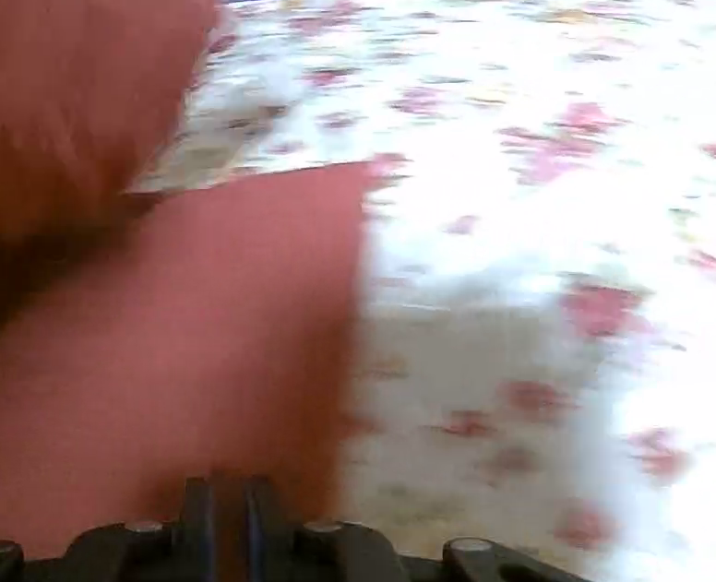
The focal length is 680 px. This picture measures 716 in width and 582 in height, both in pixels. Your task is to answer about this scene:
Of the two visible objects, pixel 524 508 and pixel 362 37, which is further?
pixel 362 37

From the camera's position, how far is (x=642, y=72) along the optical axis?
0.29 meters

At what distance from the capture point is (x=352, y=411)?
18.8 centimetres

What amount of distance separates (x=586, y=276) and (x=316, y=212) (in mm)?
100

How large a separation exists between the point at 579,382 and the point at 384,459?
0.06 meters

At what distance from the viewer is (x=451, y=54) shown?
0.34m

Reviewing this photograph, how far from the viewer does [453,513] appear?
0.17 m

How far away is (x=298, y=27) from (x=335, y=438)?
1.033 ft

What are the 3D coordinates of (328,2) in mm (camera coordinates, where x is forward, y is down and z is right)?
(438, -198, -14)

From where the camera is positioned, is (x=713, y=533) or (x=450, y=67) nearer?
(x=713, y=533)

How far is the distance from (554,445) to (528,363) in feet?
0.09

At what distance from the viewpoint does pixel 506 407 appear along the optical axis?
0.599 ft

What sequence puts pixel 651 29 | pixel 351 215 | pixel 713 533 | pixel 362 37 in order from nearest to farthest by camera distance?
pixel 713 533
pixel 351 215
pixel 651 29
pixel 362 37

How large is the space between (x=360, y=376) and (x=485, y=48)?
0.718 ft

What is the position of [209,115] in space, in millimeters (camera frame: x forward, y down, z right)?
(347, -94, -76)

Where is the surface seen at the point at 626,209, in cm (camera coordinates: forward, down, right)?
(22.5, -2.9, 9.5)

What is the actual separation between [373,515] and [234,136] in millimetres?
214

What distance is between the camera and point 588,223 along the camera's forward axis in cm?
22.5

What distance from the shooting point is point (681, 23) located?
1.047 ft

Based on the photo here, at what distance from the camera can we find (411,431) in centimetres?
18.5

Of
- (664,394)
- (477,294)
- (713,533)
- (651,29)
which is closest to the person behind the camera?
(713,533)

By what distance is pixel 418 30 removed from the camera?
372 mm
